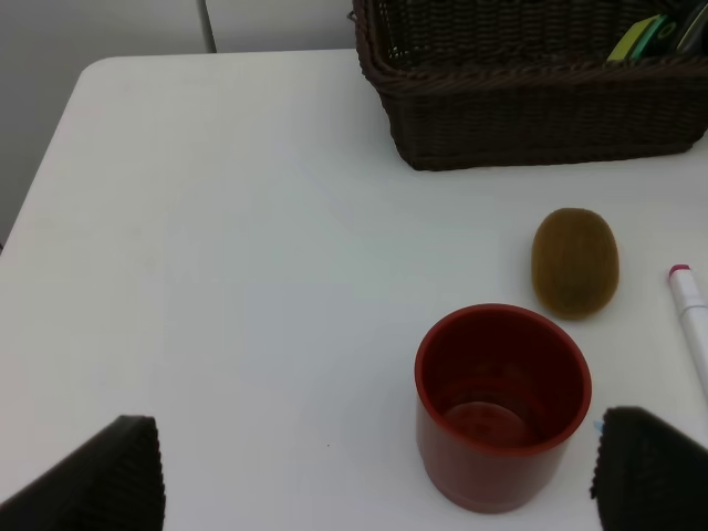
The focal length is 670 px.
Work out the vector from the gripper's fingertips to the kiwi, giving x, y, z in inches along the camera axes x right, y down, z forward. (5.4, -1.6, 12.6)
what's the x/y/z offset of the red cup from the fingertips in inches? camera axes: x right, y down, z forward (3.1, 1.3, 10.5)
